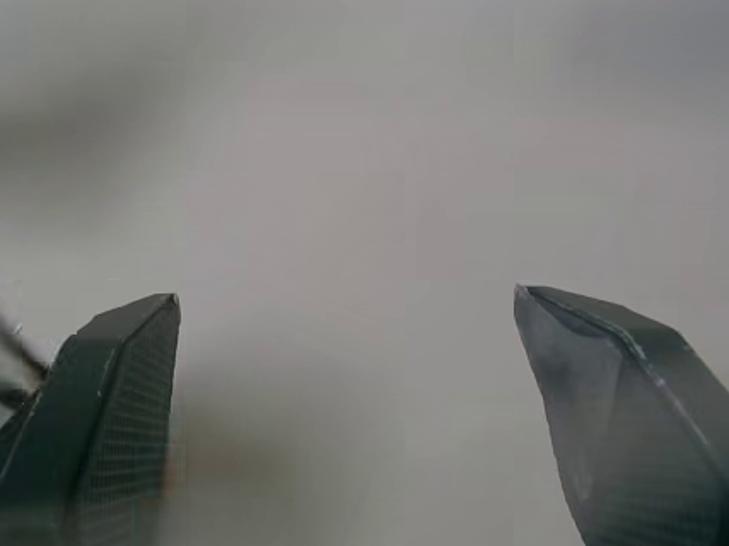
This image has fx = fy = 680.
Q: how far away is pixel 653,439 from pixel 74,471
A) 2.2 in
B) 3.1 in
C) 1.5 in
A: A)
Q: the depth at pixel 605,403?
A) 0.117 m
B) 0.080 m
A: B)
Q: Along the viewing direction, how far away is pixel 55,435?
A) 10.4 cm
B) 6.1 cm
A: B)
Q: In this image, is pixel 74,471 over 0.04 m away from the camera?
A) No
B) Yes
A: B)
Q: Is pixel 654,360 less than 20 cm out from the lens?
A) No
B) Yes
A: B)
